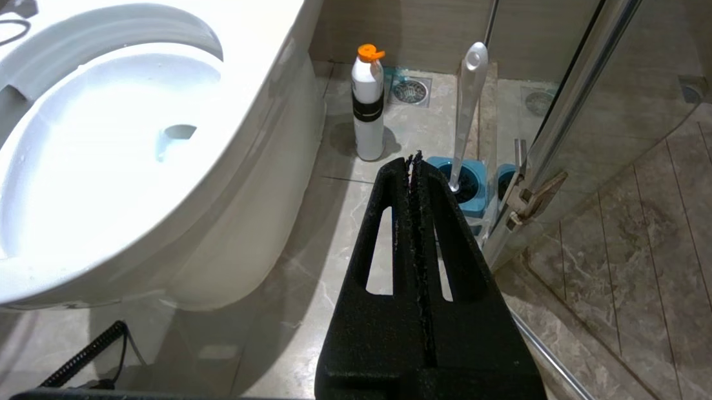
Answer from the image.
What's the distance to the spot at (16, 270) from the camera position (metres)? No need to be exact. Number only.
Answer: 0.36
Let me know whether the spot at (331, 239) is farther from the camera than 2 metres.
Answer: Nope.
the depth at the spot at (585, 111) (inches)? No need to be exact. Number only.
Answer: 14
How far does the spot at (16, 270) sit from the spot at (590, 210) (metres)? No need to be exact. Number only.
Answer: 0.87
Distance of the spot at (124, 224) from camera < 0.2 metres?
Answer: Nope.
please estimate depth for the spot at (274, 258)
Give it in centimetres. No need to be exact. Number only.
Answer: 78
